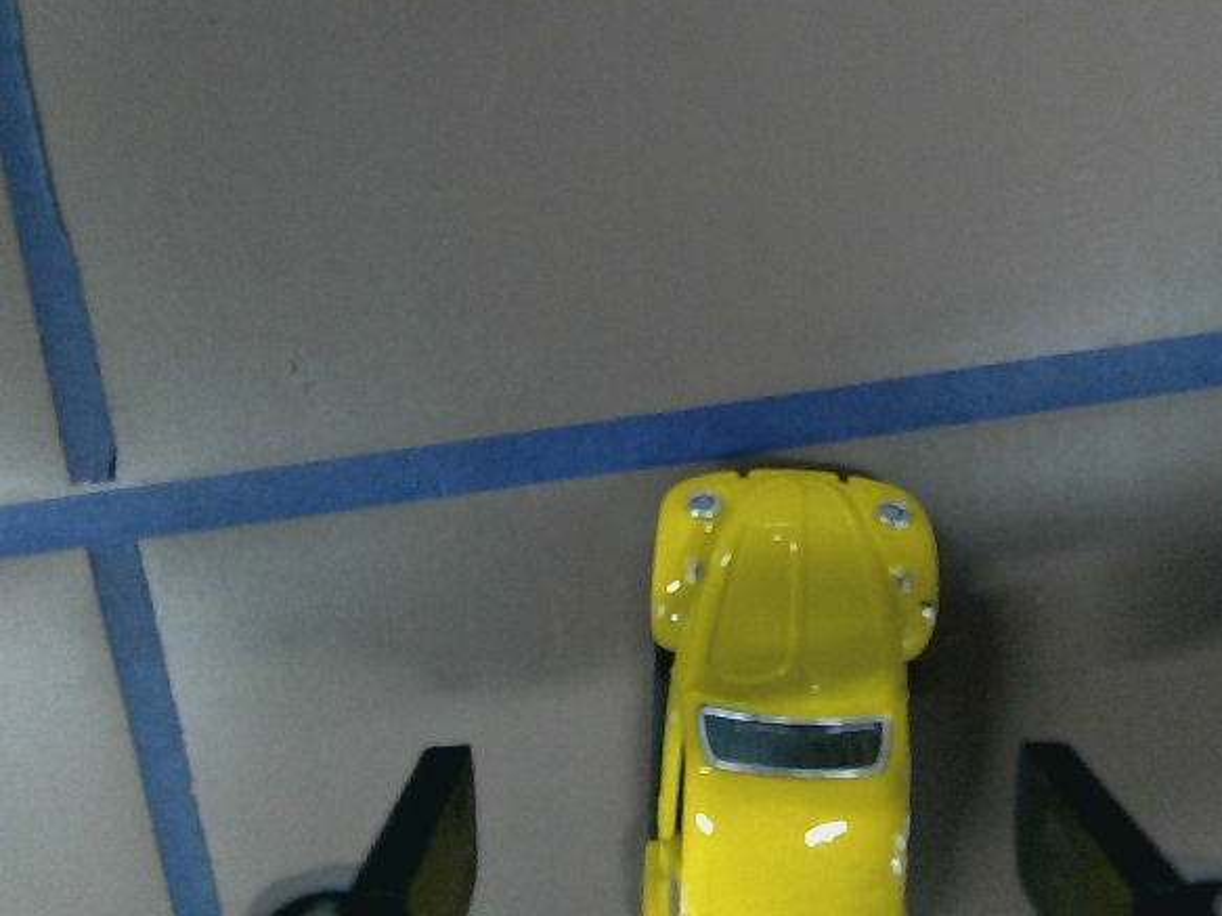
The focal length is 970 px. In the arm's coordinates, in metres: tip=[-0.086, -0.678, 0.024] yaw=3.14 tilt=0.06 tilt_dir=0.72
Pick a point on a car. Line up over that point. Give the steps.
Car: at (793, 575)
Spot straight below the gripper: (751, 765)
Offset right in the picture ~ 0.007 m
Offset up in the picture ~ 0.031 m
Picture right, in the arm's axes = (cos(yaw), sin(yaw)) = (cos(3.14), sin(3.14)) = (-1.000, 0.002)
Picture up, in the arm's axes = (-sin(yaw), cos(yaw)) = (-0.002, -1.000)
Move = offset right * picture right + offset up * picture up = 0.007 * (-1.000, 0.002) + 0.031 * (-0.002, -1.000) = (-0.007, -0.031) m
New position = tip + move = (-0.086, -0.678) + (-0.007, -0.031) = (-0.093, -0.709) m
Distance to move = sqrt((-0.007)**2 + (-0.031)**2) = 0.032 m
Already lined up (within 0.02 m)? 0.032 >= 0.02, so no
